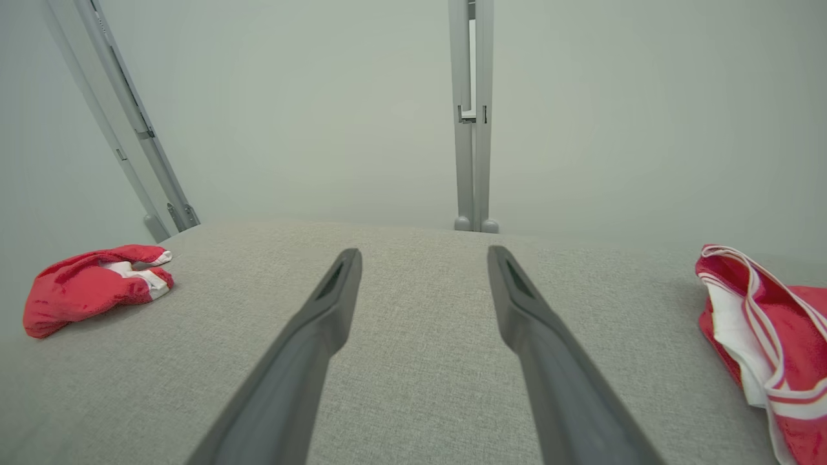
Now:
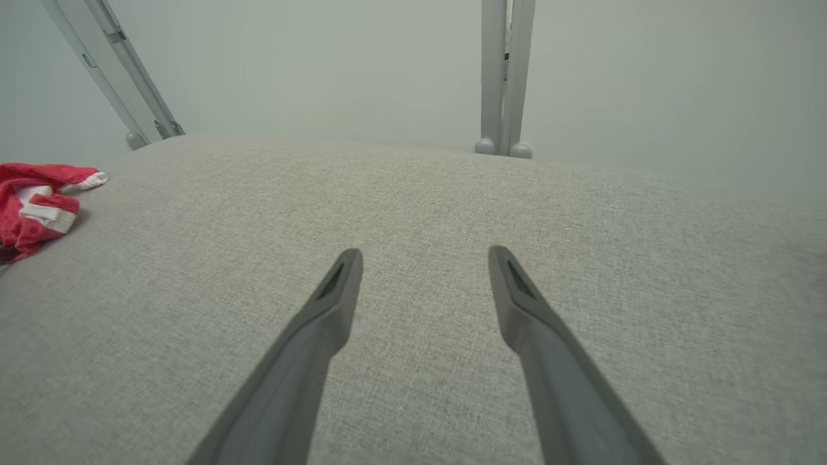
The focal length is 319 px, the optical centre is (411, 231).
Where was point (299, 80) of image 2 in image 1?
[310, 173]
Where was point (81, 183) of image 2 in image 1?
[154, 262]
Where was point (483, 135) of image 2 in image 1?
[460, 213]
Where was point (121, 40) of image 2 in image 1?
[150, 137]
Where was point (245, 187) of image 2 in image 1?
[300, 259]
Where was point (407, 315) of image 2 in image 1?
[432, 330]
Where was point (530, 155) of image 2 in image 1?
[497, 230]
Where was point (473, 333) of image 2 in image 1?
[472, 336]
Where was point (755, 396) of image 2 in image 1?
[622, 354]
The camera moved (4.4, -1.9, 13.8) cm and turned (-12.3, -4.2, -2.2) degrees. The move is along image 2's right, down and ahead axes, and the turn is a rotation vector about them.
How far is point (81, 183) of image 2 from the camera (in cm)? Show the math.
Same point in image 1: (154, 262)
Lens distortion: too large to triangulate
Depth by eye ≈ 37.2 cm
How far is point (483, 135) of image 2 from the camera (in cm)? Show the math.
Same point in image 1: (460, 213)
Lens distortion: small
Without the rotation = (460, 213) rotated by (12.3, 4.2, 2.2) degrees = (489, 144)
Disparity in y = 144 - 135 = 9 px, too small to triangulate
Depth by eye ≈ 61.6 cm
